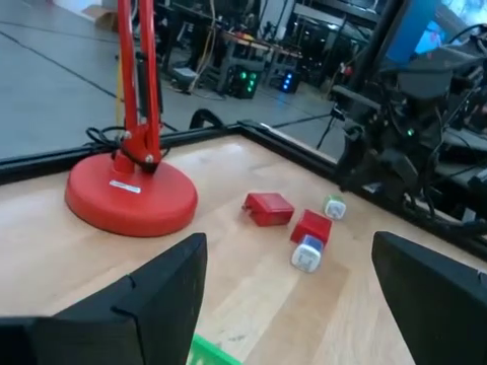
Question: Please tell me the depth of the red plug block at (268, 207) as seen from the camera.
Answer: approx. 436 millimeters

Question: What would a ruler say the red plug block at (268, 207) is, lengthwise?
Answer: approx. 69 millimeters

